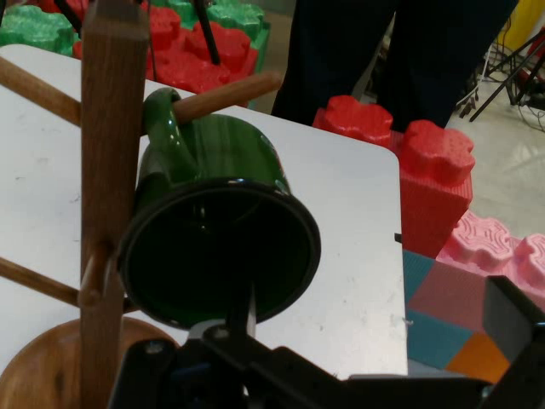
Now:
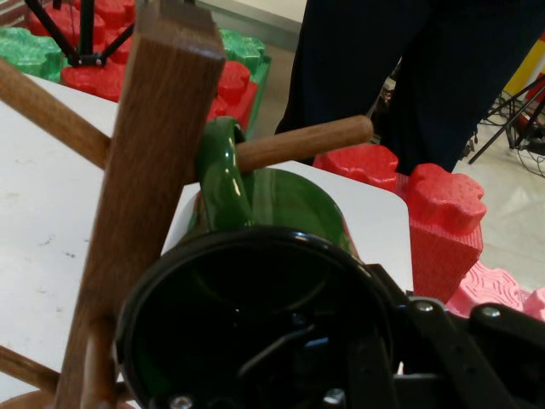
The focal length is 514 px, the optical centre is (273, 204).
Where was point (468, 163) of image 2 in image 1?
[469, 120]
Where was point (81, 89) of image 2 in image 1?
hidden
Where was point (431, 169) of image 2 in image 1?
[423, 125]
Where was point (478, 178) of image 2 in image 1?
[475, 134]
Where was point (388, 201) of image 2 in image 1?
[381, 156]
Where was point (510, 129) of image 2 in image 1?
[511, 85]
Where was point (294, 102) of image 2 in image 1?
[293, 67]
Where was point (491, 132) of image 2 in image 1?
[492, 89]
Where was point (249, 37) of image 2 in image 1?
[249, 3]
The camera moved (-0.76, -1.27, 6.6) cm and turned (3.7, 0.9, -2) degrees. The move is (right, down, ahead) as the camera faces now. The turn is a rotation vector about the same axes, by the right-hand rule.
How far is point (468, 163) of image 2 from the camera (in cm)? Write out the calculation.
Same point in image 1: (469, 120)
Lens distortion: small
Without the rotation = (469, 120) rotated by (-3.7, -0.9, 2) degrees = (460, 161)
Parallax in x = 460 − 468 = -8 px, too small to triangulate
Depth by eye ≈ 212.1 cm
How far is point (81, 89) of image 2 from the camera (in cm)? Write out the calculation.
Same point in image 1: hidden, so can't triangulate
Depth by eye ≈ 83.6 cm
